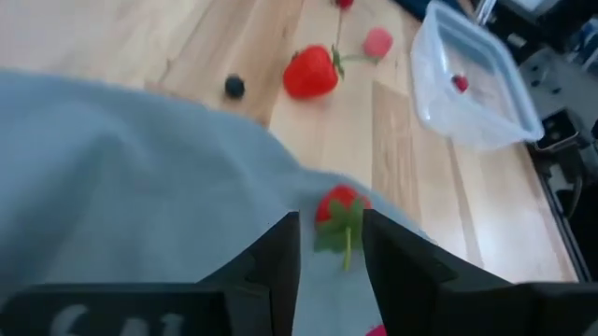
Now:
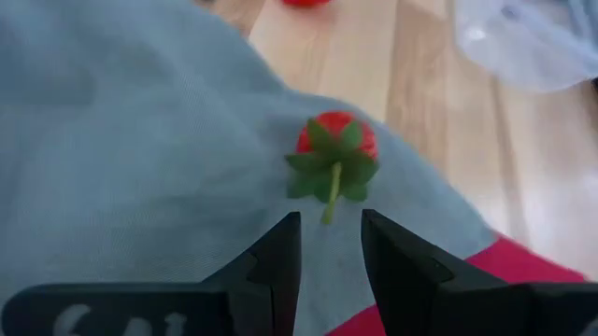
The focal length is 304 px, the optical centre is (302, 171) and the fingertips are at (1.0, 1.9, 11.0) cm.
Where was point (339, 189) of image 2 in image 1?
[350, 245]
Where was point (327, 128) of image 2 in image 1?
[340, 202]
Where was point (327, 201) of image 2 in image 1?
[343, 254]
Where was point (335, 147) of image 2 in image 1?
[347, 217]
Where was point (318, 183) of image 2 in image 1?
[334, 241]
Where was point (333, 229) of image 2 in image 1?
[347, 272]
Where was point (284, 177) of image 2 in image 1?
[309, 237]
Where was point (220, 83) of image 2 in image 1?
[258, 169]
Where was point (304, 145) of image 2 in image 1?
[323, 215]
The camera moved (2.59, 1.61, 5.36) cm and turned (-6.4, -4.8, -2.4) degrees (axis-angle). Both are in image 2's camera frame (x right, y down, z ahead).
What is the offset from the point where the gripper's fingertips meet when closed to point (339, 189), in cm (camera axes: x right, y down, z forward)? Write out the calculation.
Match in image 1: (350, 245)
Lens distortion: small
Corrected for the turn = (350, 245) rotated by (6.4, 4.8, 2.4) degrees = (373, 213)
Parallax in x = 373 - 339 = 34 px
Pixels from centre = 373 - 302 = 71 px
Depth = (focal length * move right - pixels from centre * move ahead) / parallax = (304 * 2.59 - 71 * 5.36) / 34 = (787.36 - 380.56) / 34 = 406.8 / 34 = 12.0 cm
Right of the camera = (x - centre x) * depth / focal length = (339 - 302) * 12.0 / 304 = 1.5 cm
Down from the camera = (y - centre y) * depth / focal length = (189 - 171) * 12.0 / 304 = 0.7 cm
From the fingertips = (right, down, depth) - fingertips = (1.5, 0.7, 12.0) - (1.0, 1.9, 11.0) = (0.5, -1.2, 1.0) cm
Between the fingers? maybe
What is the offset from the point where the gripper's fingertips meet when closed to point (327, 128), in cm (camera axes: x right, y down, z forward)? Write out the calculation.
Match in image 1: (340, 202)
Lens distortion: small
Corrected for the turn = (340, 202) rotated by (6.4, 4.8, 2.4) degrees = (365, 170)
Parallax in y = 170 - 128 = 42 px
Pixels from centre = 170 - 171 = -1 px
Depth = (focal length * move down - pixels from centre * move ahead) / parallax = (304 * 1.61 - (-1) * 5.36) / 42 = (489.44 - (-5.36)) / 42 = 494.8 / 42 = 11.8 cm
Right of the camera = (x - centre x) * depth / focal length = (327 - 302) * 11.8 / 304 = 1.0 cm
Down from the camera = (y - centre y) * depth / focal length = (128 - 171) * 11.8 / 304 = -1.7 cm
From the fingertips = (right, down, depth) - fingertips = (1.0, -1.7, 11.8) - (1.0, 1.9, 11.0) = (0.0, -3.6, 0.8) cm
Between the fingers? no
